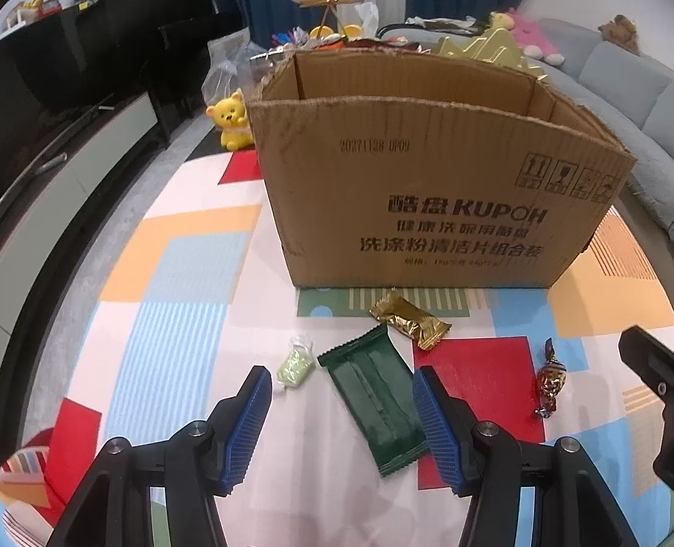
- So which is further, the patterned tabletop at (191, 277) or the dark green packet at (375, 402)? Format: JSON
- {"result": "patterned tabletop"}
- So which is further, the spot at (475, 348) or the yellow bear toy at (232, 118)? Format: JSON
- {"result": "yellow bear toy at (232, 118)"}
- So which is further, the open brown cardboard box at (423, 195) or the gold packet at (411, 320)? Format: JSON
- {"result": "gold packet"}
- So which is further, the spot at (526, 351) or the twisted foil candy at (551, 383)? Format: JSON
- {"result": "spot at (526, 351)"}
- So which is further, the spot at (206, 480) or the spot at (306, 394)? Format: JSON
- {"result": "spot at (306, 394)"}
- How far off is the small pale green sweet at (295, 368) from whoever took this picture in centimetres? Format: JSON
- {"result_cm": 18.7}
